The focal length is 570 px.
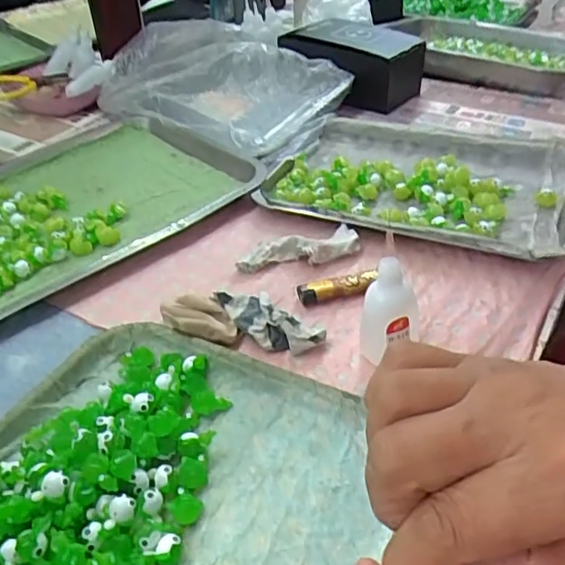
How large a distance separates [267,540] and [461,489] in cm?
16.0

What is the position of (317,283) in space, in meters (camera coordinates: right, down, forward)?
(0.029, 0.001, 0.472)

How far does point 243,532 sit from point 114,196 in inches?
16.32

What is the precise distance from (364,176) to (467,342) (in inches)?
8.87

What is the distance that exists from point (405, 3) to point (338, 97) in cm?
40.8

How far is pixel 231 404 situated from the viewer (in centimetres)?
38.9

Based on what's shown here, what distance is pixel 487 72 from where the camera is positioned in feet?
2.56

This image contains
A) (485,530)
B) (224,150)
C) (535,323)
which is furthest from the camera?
(224,150)

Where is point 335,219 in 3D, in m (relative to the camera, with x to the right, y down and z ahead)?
(0.049, -0.059, 0.535)

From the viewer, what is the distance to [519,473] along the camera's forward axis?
0.602 ft

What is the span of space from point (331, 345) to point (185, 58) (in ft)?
1.65

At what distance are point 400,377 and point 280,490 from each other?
0.541ft

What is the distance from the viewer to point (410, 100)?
753 millimetres

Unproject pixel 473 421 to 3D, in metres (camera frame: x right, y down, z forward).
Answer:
(0.065, 0.047, 0.195)

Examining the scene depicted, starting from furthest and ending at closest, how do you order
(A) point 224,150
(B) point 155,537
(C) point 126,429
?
(A) point 224,150 → (C) point 126,429 → (B) point 155,537

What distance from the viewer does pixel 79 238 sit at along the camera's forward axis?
1.782 ft

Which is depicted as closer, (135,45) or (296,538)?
(296,538)

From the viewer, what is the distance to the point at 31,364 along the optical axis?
43.5 cm

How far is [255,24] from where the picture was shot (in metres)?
0.78

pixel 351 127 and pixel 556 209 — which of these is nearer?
pixel 556 209

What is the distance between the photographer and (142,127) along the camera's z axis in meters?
0.72

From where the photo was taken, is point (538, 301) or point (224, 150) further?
point (224, 150)

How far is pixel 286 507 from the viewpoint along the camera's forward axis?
0.33 m
